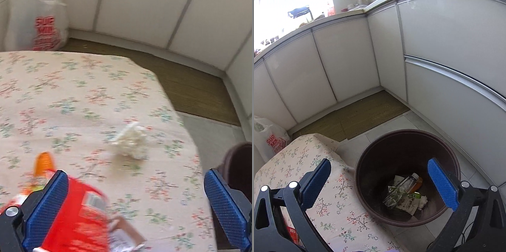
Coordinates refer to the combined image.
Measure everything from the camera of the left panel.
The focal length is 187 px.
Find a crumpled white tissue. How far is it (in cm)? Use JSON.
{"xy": [132, 141], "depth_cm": 29.2}
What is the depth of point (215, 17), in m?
0.774
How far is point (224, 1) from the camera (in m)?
0.694
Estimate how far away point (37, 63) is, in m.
0.390
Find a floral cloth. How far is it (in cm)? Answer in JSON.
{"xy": [34, 104], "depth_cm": 32.1}
